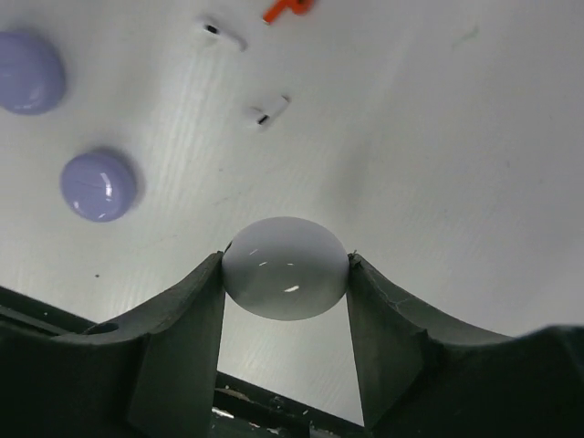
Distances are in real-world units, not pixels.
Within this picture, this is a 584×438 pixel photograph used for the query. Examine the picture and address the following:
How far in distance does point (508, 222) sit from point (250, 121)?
19.0 centimetres

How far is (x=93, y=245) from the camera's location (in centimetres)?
27.7

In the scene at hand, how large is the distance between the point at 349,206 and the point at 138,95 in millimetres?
160

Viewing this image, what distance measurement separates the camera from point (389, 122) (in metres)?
0.23

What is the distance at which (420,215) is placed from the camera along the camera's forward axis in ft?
0.81

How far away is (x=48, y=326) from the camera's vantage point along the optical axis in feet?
0.98

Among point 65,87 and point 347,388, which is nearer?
point 65,87

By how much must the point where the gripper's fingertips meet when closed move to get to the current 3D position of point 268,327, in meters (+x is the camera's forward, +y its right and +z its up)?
(0.142, -0.017, -0.071)

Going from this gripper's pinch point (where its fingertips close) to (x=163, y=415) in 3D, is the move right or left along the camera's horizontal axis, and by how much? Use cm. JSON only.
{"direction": "left", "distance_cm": 2.5}

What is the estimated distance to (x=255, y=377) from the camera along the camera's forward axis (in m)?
0.31

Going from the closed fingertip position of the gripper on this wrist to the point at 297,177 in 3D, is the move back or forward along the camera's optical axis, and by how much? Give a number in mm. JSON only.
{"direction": "forward", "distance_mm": 96}

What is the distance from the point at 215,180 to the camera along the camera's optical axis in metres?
0.25

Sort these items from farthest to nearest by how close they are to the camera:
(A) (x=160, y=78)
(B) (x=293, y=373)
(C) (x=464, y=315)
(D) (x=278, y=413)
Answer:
(D) (x=278, y=413) → (B) (x=293, y=373) → (C) (x=464, y=315) → (A) (x=160, y=78)

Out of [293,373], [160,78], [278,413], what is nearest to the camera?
[160,78]

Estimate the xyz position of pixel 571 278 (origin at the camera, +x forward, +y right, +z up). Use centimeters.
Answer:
(25.5, 20.3, -4.2)

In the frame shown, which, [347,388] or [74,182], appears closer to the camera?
[74,182]

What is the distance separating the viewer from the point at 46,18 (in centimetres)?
22.1

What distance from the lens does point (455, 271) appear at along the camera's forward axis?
26.1 centimetres

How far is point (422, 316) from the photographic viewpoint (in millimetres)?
83

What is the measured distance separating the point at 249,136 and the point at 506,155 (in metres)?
0.17

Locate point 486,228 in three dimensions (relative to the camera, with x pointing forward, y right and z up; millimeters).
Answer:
(247, 136, -6)

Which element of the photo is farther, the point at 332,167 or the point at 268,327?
the point at 268,327

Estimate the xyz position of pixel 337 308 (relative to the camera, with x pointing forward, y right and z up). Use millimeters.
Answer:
(280, 36, -70)

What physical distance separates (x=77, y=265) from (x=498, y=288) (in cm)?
32.8

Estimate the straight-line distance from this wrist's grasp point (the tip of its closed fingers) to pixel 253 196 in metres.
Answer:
0.11

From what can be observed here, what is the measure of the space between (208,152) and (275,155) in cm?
4.6

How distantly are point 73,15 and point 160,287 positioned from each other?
0.20 metres
